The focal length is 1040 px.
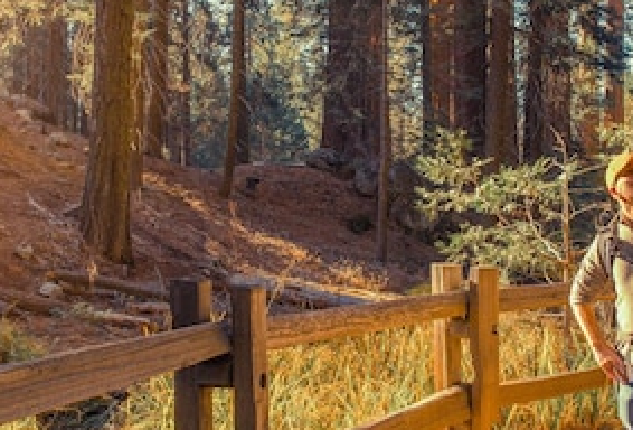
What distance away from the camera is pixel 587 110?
28473mm

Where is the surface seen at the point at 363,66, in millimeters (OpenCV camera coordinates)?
(1105, -3501, 24314)

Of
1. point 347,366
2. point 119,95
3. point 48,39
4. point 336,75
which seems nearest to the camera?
point 347,366

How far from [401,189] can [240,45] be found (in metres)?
4.89

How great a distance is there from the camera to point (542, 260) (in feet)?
38.1

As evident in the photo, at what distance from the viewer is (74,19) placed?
19.5 meters

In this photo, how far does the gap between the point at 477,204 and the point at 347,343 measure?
4.23 meters

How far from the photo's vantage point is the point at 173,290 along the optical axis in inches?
168

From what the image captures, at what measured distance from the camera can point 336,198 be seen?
933 inches

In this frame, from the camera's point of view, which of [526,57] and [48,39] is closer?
[526,57]

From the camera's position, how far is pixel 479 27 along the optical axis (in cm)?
2107

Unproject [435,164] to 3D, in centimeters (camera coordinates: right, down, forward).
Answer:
(149, -63, 1294)

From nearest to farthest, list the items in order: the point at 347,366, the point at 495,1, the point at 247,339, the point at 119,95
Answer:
1. the point at 247,339
2. the point at 347,366
3. the point at 119,95
4. the point at 495,1

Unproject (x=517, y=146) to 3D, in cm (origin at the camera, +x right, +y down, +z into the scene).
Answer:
(421, -143, 2137)

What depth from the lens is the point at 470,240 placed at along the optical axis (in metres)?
13.1

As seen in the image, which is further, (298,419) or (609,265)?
(298,419)

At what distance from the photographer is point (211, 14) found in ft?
95.4

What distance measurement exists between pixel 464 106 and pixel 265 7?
10351 millimetres

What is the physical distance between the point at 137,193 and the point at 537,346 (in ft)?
38.2

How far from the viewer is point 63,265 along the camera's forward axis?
45.4 feet

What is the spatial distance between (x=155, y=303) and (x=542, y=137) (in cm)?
1135

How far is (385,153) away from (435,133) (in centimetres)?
190

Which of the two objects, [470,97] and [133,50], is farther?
[470,97]
